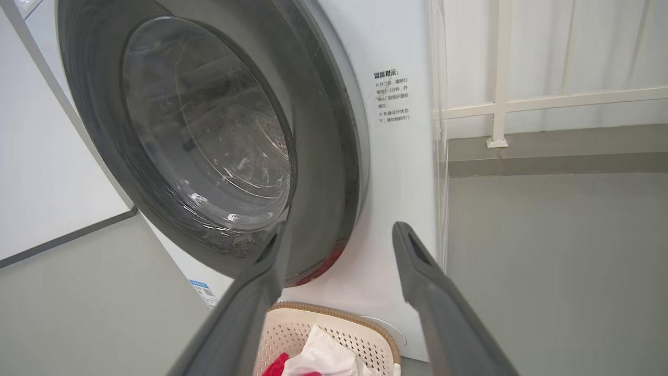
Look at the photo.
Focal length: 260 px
Compute the depth of the basket seen at (334, 319) in camera coordinates. Round it.
Answer:
about 0.46 m
Please tell me the depth of the spot at (428, 281) as seen from the camera. Round it.
Answer:
about 0.08 m
Could you estimate how far the spot at (78, 42) is from the camera? Round it.
Answer:
about 0.31 m
Is the spot at (53, 183) more distant from the camera than 0.8 m?
Answer:
yes
Find the depth of the spot at (243, 195). Round it.
Answer:
about 0.47 m
Range to the spot at (335, 329)? Round it.
Answer:
about 0.47 m
Is the spot at (299, 148) less than 0.6 m away from where the picture was taken?
Answer:
yes
